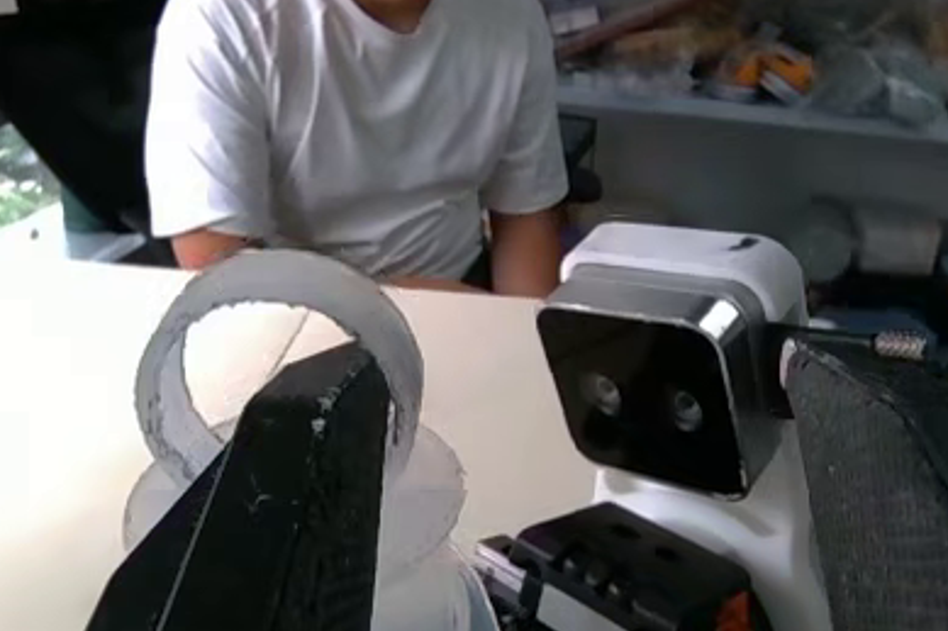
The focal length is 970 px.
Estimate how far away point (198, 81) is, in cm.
95.5
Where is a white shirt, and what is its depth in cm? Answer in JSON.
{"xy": [320, 130], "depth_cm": 101.9}
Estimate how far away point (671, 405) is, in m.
0.18
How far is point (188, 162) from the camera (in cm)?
96.8
